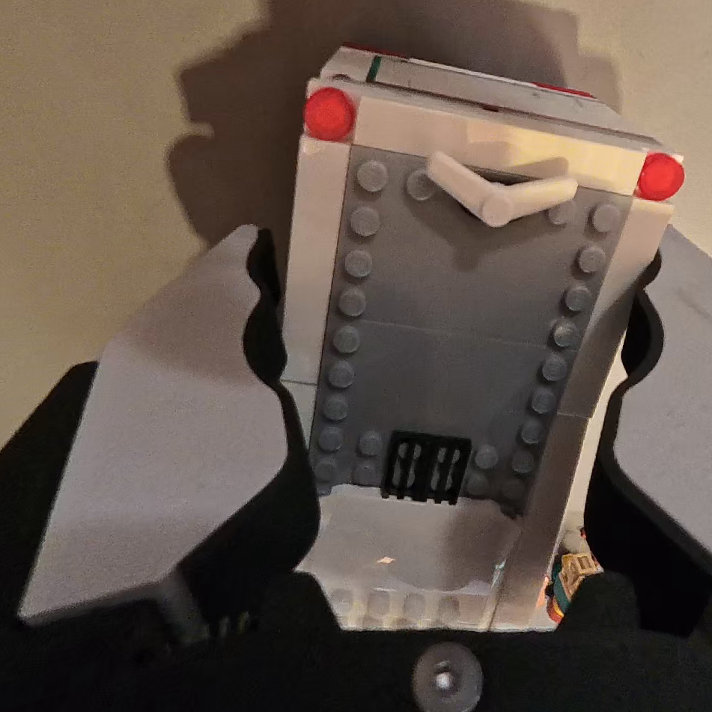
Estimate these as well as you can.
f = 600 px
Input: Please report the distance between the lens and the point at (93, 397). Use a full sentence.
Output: Seen from the camera, the point at (93, 397) lies at a depth of 91 millimeters.
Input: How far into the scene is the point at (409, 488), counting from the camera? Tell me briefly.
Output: The point at (409, 488) is at a depth of 130 millimeters.
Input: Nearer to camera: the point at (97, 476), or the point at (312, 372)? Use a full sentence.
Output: Between the point at (97, 476) and the point at (312, 372), the one more in the foreground is the point at (97, 476).
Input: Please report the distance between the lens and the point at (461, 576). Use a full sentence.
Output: Measured from the camera, the point at (461, 576) is 138 millimeters away.
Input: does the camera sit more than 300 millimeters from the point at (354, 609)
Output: no
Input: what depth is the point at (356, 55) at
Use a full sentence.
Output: The photo places the point at (356, 55) at a depth of 128 millimeters.
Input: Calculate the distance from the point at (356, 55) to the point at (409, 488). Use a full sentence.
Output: In the real scene, the point at (356, 55) and the point at (409, 488) are separated by 94 millimeters, point to point.
